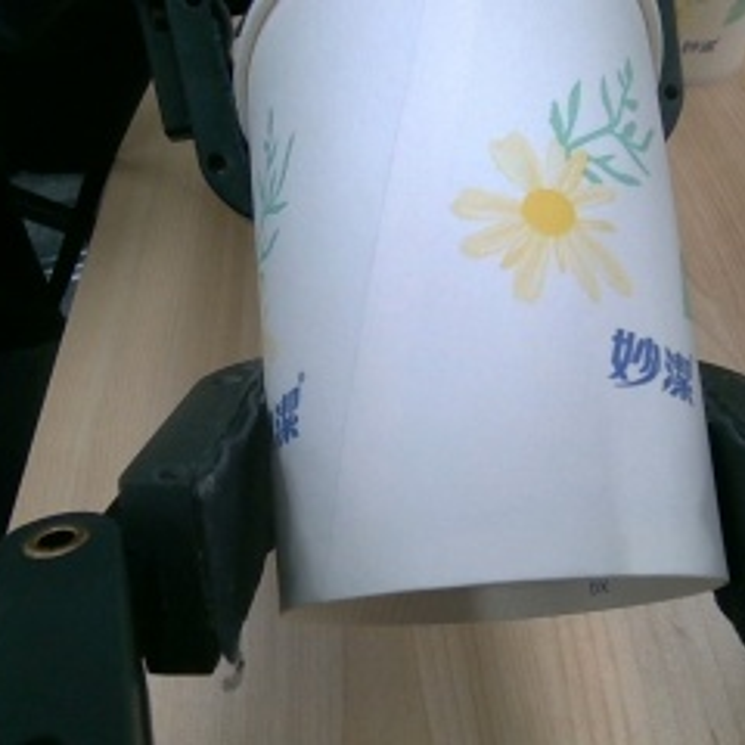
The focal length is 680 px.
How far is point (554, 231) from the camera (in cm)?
7.6
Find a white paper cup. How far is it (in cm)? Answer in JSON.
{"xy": [495, 473], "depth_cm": 6.9}
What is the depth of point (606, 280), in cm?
7.6
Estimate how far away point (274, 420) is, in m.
0.085
